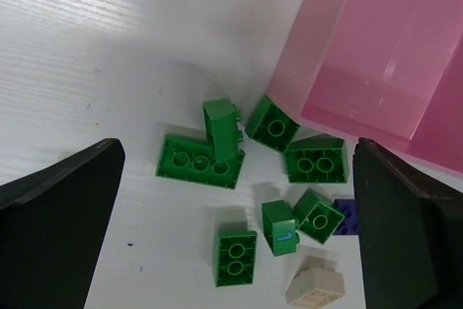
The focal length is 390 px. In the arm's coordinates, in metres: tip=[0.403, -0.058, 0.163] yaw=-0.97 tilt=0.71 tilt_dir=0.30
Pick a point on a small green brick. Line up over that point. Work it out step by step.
Small green brick: at (271, 127)
Going straight down, the gripper lands at: (184, 89)
Gap right in the image ≈ 0.064 m
Gap up in the image ≈ -0.029 m
Image right, in the arm's axes = (cos(yaw), sin(yaw)) = (cos(-0.97), sin(-0.97)) = (0.565, -0.825)
Image up, in the arm's axes = (-sin(yaw), cos(yaw)) = (0.825, 0.565)
Move = gap right × image right + gap up × image up = 0.064 × (0.565, -0.825) + (-0.029) × (0.825, 0.565) = (0.012, -0.069) m
New position = tip + move = (0.403, -0.058) + (0.012, -0.069) = (0.415, -0.127) m
Distance to move = √(0.012² + (-0.069)²) = 0.070 m
Lined up to begin with (within 0.02 m)? 0.070 ≥ 0.02, so no
